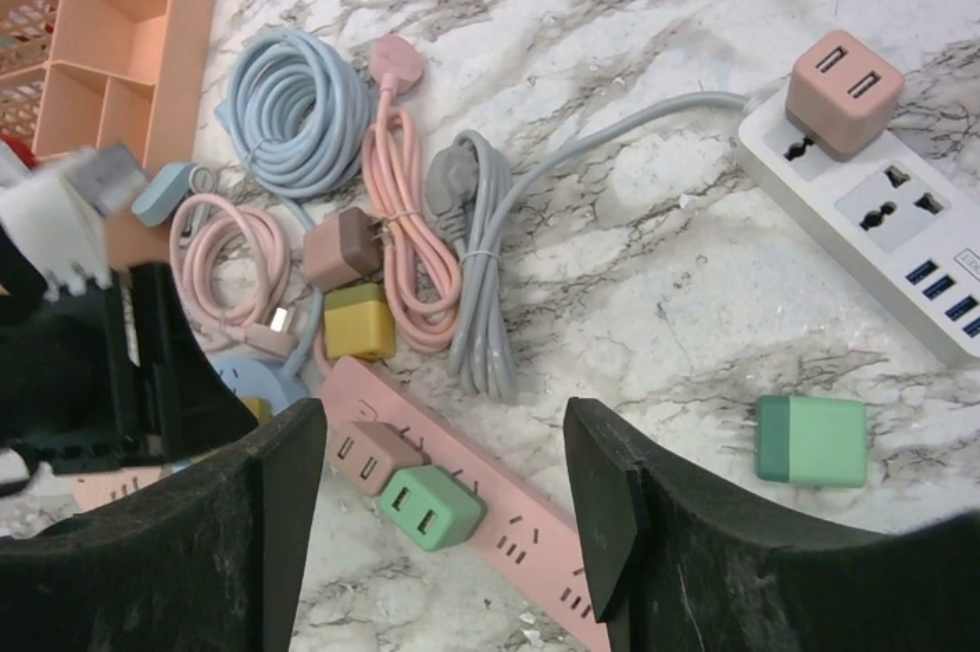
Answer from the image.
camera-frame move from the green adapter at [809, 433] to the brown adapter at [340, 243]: 24.0 cm to the left, 10.4 cm up and 10.5 cm forward
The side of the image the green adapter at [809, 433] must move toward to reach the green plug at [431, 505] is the left.
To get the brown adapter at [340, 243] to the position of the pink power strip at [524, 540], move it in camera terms 11.1 cm to the right, 16.7 cm down and 6.3 cm back.
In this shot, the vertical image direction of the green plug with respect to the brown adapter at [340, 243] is down.
